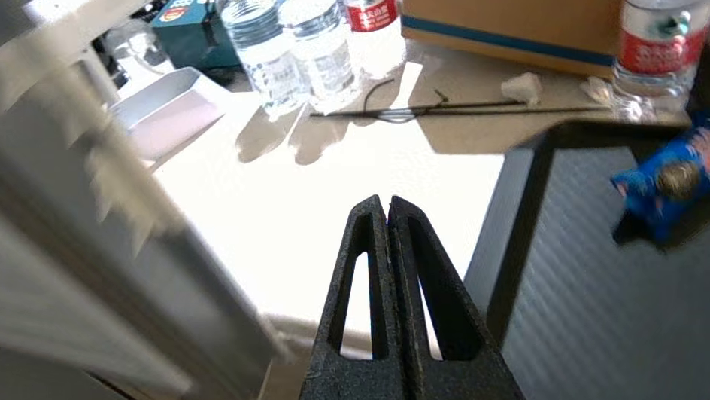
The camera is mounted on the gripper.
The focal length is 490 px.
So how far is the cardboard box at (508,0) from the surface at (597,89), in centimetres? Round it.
12 centimetres
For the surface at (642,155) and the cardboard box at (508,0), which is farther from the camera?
the cardboard box at (508,0)
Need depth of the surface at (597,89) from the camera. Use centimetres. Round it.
48 centimetres
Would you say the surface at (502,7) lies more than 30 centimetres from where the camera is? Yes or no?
yes
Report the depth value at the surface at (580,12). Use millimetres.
462 millimetres
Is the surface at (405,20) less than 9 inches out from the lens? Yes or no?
no
